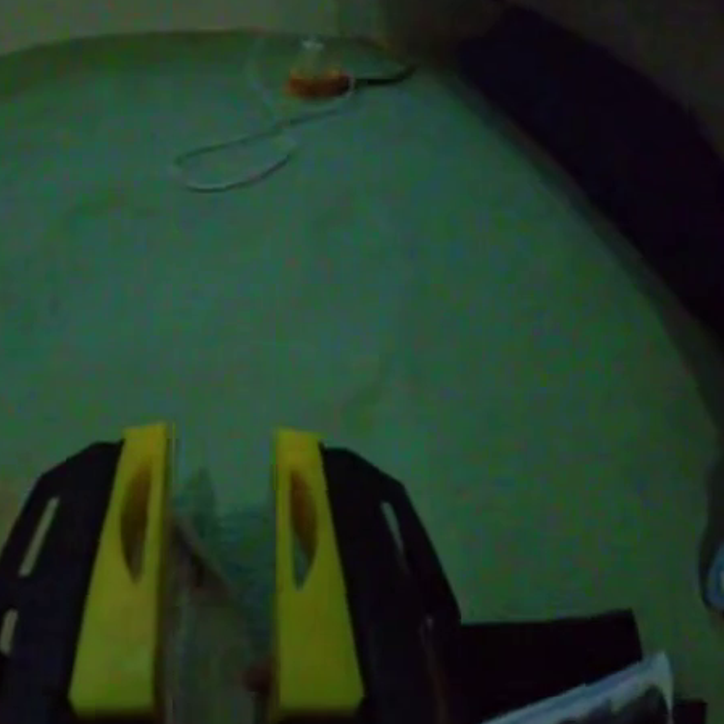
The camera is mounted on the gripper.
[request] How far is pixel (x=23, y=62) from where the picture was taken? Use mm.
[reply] Close to 956 mm.
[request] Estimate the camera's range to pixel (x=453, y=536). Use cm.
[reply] Looks like 42 cm.
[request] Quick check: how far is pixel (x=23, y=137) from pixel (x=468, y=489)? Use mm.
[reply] The distance is about 979 mm.
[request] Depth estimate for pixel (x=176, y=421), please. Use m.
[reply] About 0.41 m.
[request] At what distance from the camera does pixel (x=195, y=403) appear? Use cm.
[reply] Looks like 43 cm.
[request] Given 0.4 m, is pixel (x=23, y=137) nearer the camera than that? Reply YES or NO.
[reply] NO
